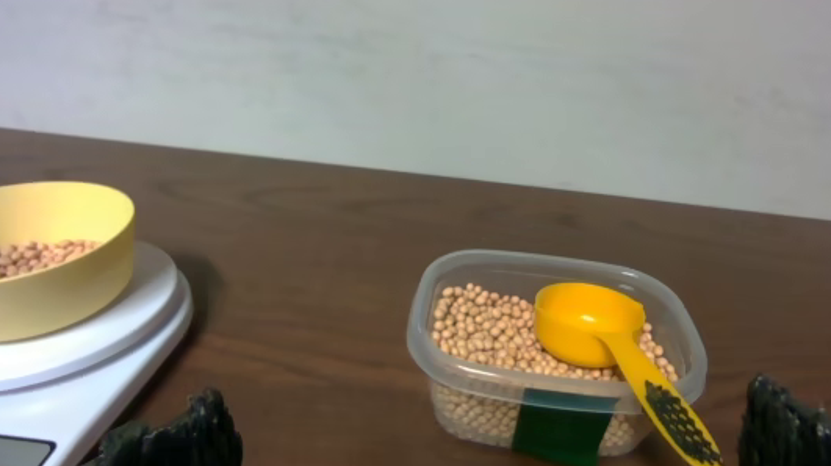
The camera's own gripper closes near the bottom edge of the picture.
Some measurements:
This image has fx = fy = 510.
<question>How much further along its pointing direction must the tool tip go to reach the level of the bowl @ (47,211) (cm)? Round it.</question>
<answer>approx. 23cm</answer>
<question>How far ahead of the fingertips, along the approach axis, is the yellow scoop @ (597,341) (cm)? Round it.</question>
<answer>approx. 16cm</answer>
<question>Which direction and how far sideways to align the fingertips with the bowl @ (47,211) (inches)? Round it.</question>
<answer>left 11in</answer>
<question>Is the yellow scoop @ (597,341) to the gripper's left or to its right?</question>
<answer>right</answer>
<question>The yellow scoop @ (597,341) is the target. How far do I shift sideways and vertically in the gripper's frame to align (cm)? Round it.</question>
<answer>right 6cm and down 8cm</answer>
